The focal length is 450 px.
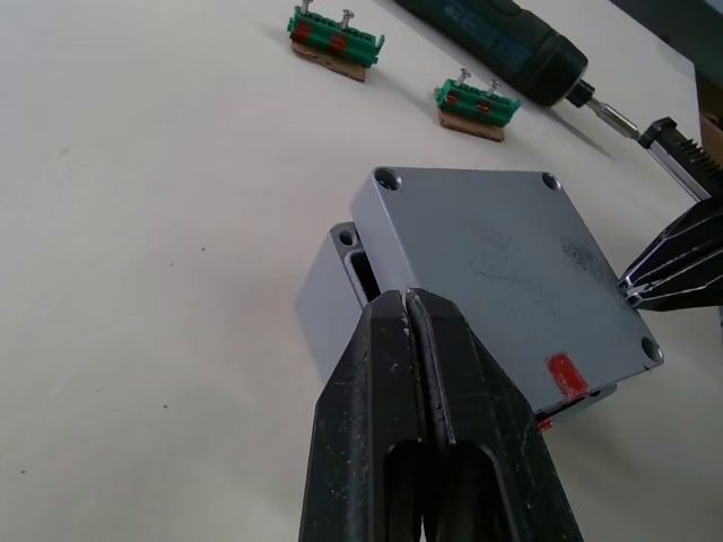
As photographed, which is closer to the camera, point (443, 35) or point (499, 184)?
point (499, 184)

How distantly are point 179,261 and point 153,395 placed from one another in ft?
0.147

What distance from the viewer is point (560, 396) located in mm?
104

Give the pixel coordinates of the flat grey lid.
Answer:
(497,260)

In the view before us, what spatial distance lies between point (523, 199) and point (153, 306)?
11.8 centimetres

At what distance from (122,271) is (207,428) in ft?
0.184

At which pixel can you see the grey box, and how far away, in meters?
(329,306), 0.129 meters

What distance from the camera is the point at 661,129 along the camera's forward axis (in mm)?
186

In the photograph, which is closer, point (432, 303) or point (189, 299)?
point (432, 303)

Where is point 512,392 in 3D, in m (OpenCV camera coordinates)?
(0.023, 0.019, 0.067)

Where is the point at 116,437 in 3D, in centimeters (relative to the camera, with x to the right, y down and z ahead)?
(-6.5, 4.4, 11.6)

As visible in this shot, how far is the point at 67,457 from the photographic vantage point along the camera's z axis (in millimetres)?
110

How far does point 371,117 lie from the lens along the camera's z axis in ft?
0.742

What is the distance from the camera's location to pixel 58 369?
0.119m

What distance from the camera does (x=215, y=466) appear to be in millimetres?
121

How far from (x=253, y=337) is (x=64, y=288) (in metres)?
0.057

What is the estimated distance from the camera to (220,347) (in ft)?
0.454

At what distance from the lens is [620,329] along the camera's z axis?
0.124 m

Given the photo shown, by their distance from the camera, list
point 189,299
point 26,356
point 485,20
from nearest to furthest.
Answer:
point 26,356 → point 189,299 → point 485,20
